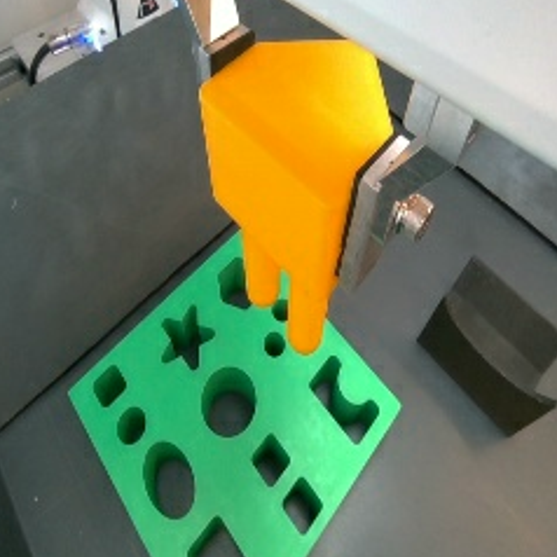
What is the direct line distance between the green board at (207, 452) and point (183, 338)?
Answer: 11.2 cm.
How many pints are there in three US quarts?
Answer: There are six US pints in three US quarts.
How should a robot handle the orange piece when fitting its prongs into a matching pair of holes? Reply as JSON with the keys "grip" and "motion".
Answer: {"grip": "hold it firmly by its opposite sides so it cannot tilt", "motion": "line up both prongs with the holes, then lower it slowly and straight"}
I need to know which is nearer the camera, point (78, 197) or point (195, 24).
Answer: Point (195, 24).
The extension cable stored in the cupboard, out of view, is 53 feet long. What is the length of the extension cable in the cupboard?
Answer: 53 feet
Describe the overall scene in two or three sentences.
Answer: A gripper with metal fingers holds an orange piece with rounded prongs above a green board full of shaped cutouts. The board lies on a dark grey surface, with a dark block that has a curved hollow off to the right. Some white equipment with a cable and a bluish light is visible in the upper left.
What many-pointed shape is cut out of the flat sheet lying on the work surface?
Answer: A star
